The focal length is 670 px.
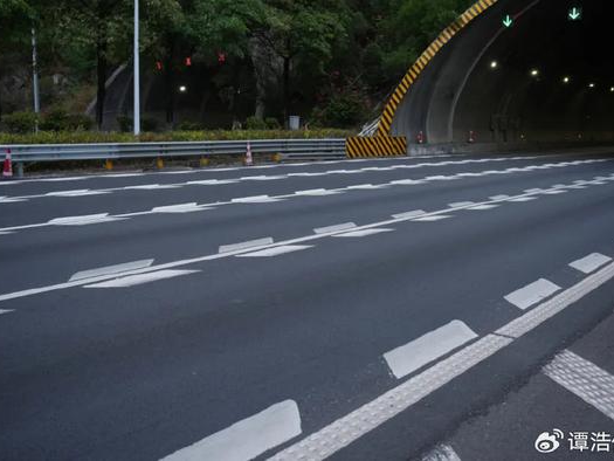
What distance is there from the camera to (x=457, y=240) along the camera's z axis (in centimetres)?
982

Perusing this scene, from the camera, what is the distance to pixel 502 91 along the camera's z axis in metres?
41.7

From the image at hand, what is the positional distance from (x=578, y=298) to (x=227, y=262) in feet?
12.8

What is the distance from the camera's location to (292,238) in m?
9.83

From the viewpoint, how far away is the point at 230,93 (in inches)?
2318

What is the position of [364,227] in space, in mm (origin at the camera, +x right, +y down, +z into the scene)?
(938, -48, 10953)

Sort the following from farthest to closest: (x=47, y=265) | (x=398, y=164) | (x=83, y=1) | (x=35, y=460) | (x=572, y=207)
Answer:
(x=83, y=1)
(x=398, y=164)
(x=572, y=207)
(x=47, y=265)
(x=35, y=460)

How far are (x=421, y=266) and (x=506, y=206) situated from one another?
6.97m

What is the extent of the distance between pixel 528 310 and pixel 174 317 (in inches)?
124

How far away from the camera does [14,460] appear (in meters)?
3.24

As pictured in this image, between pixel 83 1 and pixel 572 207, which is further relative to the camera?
pixel 83 1

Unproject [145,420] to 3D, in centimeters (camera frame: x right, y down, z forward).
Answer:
(-88, 104, 369)

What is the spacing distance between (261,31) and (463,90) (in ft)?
53.2

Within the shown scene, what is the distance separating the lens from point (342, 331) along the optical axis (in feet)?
17.5

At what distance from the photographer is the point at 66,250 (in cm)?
863

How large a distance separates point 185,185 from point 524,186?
31.3 feet

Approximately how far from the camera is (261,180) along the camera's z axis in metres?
19.3

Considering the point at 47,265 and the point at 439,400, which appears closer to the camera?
the point at 439,400

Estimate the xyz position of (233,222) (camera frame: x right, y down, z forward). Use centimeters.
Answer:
(-123, -13, 1124)

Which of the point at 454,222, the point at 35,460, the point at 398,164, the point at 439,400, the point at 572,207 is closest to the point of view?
the point at 35,460

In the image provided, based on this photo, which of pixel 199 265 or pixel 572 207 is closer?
pixel 199 265

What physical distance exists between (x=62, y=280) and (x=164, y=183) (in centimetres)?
1157

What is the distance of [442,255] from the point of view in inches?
340
